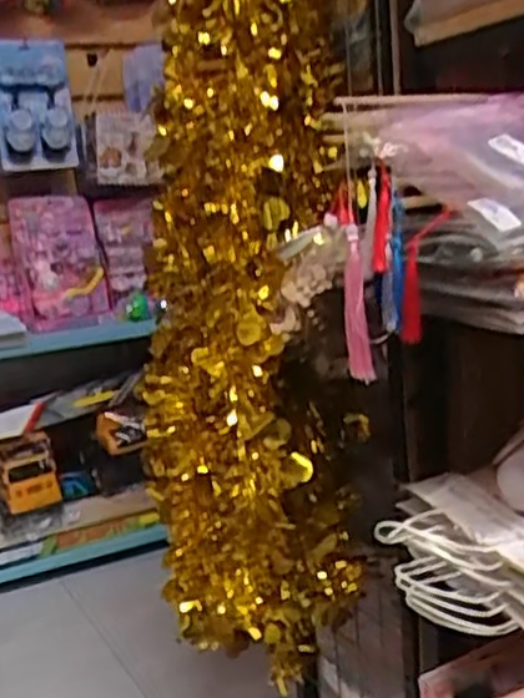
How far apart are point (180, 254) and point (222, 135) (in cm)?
15.1

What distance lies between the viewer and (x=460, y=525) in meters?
0.815

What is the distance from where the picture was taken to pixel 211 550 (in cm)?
99.8

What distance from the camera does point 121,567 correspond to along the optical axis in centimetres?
236.5

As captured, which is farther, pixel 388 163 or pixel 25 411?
pixel 25 411

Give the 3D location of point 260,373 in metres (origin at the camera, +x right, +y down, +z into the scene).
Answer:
(-0.002, 0.027, 0.921)

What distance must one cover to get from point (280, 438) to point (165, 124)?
0.385 m

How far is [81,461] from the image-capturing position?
2433 millimetres

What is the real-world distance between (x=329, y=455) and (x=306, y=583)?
16.4 cm

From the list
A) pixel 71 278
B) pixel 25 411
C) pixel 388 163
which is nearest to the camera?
pixel 388 163

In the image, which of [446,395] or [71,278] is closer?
[446,395]

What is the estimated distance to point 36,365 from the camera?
2428 millimetres

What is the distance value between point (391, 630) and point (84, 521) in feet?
4.421

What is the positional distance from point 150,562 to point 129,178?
1195 mm

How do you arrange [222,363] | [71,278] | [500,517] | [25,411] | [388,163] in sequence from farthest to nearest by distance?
[71,278] > [25,411] > [222,363] > [500,517] > [388,163]

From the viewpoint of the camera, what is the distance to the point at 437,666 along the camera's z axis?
3.189 ft

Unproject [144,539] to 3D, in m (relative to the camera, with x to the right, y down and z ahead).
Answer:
(-0.331, 0.535, 2.393)

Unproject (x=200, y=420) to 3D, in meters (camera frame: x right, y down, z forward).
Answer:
(-0.072, 0.084, 1.004)

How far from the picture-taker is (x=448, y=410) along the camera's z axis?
3.181 ft

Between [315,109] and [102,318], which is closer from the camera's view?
[315,109]

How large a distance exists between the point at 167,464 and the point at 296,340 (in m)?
0.241

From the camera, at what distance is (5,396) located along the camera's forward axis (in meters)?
2.427

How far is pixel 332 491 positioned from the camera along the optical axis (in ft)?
3.550
